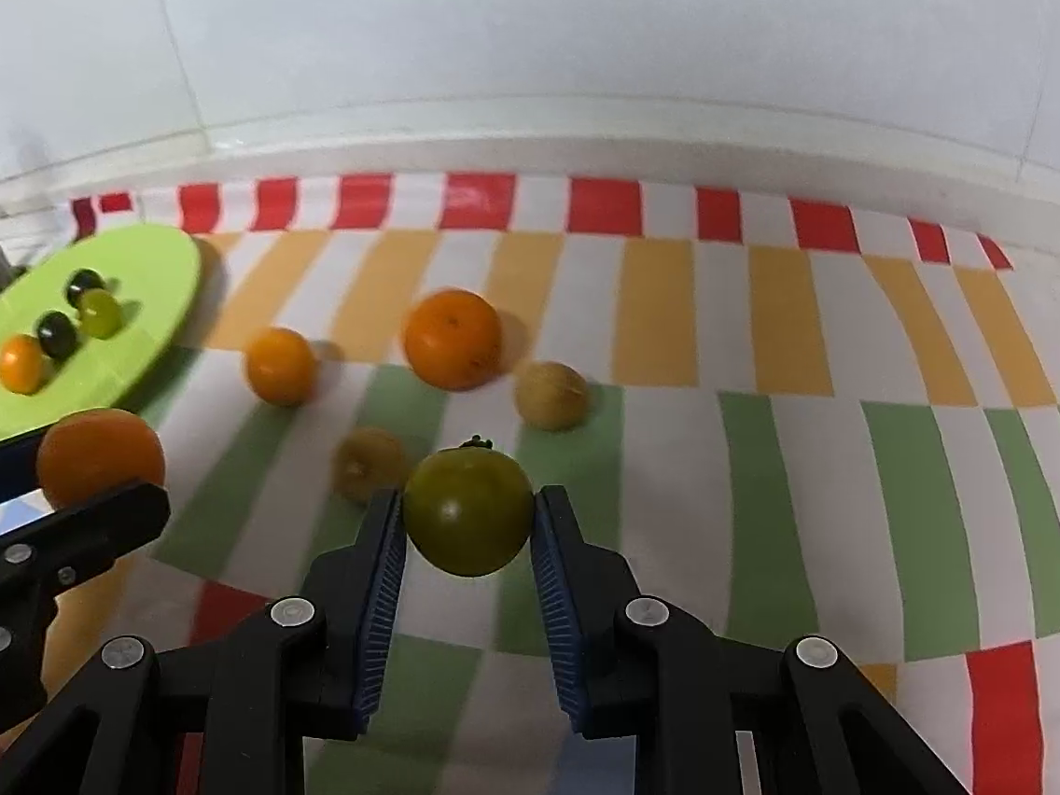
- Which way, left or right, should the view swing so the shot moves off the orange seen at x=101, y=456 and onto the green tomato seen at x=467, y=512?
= right
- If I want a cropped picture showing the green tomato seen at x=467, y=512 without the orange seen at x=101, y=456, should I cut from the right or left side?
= left
